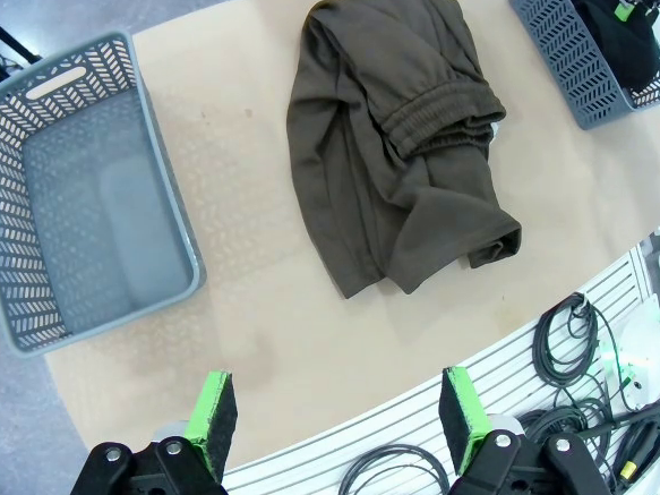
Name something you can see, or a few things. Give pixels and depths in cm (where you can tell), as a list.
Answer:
- dark brown bottoms [403, 146]: 45.7 cm
- empty grey mesh basket [82, 203]

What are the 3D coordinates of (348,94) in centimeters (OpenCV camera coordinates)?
(2.2, -18.2, 46.6)

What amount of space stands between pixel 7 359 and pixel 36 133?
1242 mm

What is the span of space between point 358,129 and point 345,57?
0.090m

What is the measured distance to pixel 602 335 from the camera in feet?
2.321

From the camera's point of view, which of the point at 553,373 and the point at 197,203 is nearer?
the point at 197,203

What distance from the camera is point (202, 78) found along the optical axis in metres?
0.493

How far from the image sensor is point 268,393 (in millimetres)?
471

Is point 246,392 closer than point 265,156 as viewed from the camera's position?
Yes

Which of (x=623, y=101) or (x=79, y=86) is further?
(x=623, y=101)

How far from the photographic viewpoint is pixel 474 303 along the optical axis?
1.717 feet

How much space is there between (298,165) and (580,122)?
48.1 cm

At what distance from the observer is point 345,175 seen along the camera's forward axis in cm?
49.5

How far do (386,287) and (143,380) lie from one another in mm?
325

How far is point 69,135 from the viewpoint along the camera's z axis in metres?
0.452

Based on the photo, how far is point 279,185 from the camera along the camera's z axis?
0.496 meters

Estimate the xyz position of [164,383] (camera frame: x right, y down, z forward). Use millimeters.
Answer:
(-201, 165, 452)

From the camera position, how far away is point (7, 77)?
1201 mm
